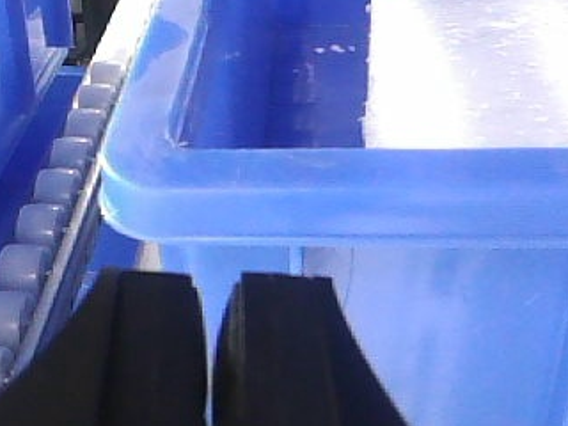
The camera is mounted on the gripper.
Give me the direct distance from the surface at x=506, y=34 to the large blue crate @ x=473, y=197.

They're about 30 centimetres apart.

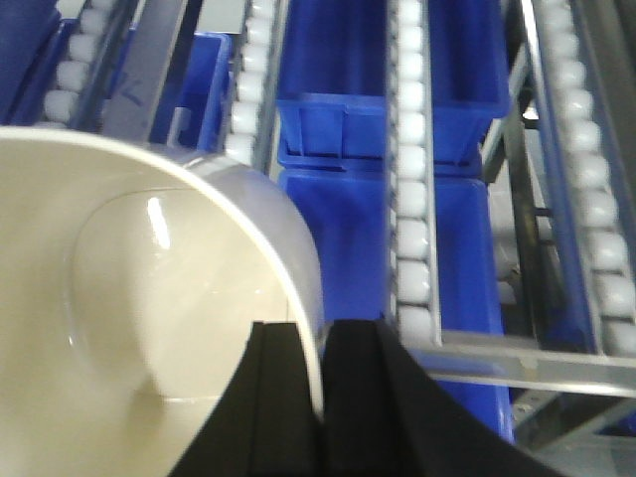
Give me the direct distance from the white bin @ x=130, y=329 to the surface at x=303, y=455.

They're about 12 centimetres apart.

